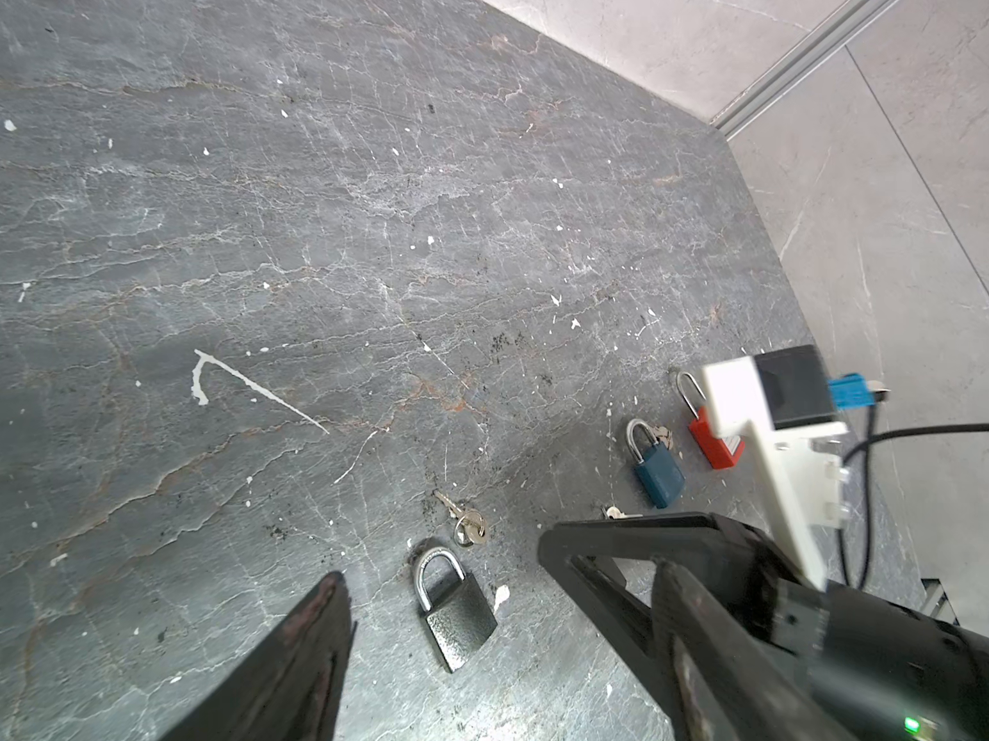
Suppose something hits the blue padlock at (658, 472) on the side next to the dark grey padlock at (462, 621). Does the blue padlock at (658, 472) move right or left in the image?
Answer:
Right.
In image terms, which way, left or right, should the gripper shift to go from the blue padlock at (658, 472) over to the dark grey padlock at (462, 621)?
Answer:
Left.
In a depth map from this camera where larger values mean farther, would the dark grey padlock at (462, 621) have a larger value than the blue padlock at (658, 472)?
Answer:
No.
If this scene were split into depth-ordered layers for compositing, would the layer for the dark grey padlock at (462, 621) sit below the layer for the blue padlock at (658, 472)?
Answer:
No.
